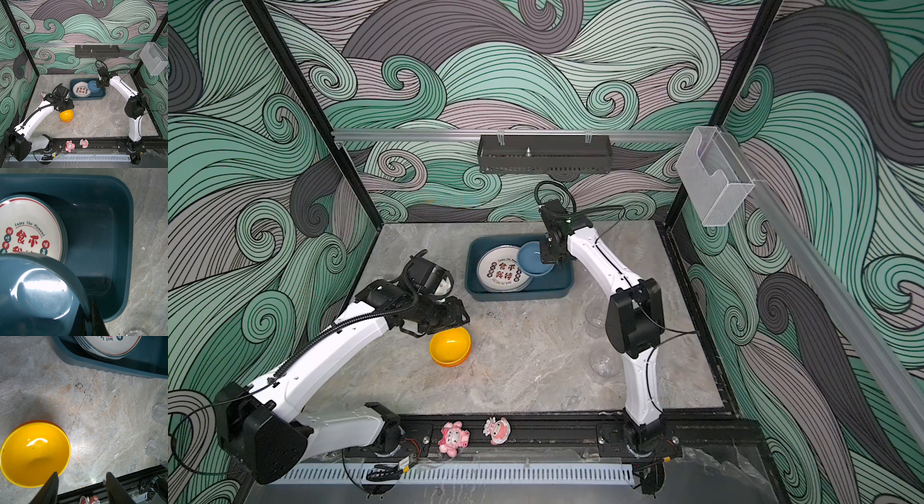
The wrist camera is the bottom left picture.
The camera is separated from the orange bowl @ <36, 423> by 15.1 centimetres.
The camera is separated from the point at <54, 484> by 7.6 centimetres.
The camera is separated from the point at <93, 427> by 27.5 centimetres.
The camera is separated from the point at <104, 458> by 30.9 centimetres.
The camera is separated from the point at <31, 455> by 19.8 centimetres.
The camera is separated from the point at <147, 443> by 38.4 centimetres.
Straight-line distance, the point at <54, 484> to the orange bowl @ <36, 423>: 10.2 centimetres.
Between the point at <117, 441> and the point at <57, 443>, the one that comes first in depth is the point at <57, 443>.
